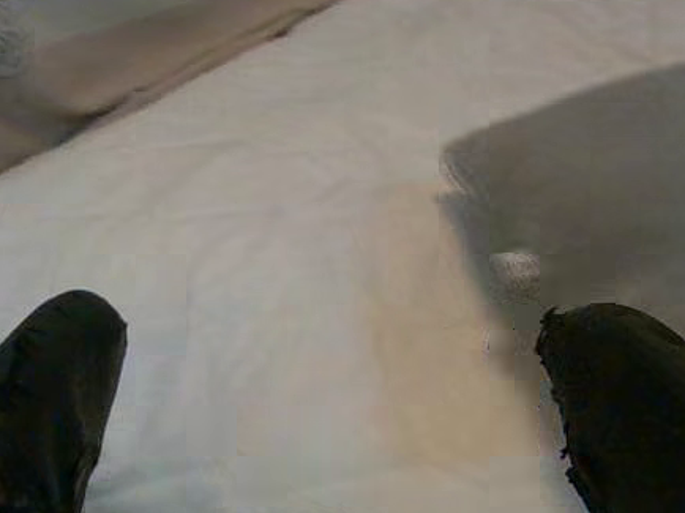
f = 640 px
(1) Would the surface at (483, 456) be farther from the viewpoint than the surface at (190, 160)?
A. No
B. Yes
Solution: A.
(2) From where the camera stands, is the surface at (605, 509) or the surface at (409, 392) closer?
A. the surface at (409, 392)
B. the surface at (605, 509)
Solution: B.
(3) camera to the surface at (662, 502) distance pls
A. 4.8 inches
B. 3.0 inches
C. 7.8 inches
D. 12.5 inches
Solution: B.
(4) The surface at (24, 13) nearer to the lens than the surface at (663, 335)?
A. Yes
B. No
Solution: B.
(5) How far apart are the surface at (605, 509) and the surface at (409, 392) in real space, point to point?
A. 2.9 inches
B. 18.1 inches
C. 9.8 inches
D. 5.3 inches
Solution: C.
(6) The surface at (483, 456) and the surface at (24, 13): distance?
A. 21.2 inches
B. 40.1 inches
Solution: A.
